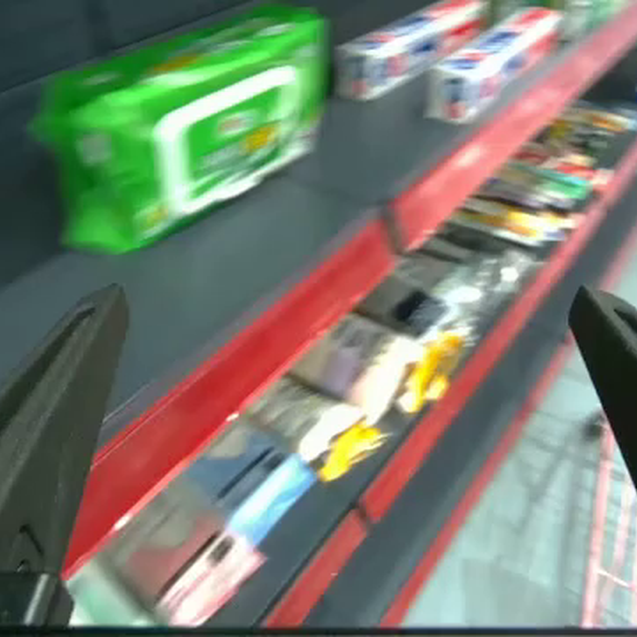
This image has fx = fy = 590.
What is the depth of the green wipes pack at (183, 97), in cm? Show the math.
Actual size ≈ 11.4 cm
Edges: (162, 37), (220, 204)
Size in pixels = sqrt((220 - 162)^2 + (204 - 37)^2) = 177 px
Distance from the camera = focal length * actual size / size in pixels = 590 * 11.4 / 177 = 38.0 cm
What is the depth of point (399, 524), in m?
1.07
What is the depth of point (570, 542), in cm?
117.5
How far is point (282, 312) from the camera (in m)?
0.34
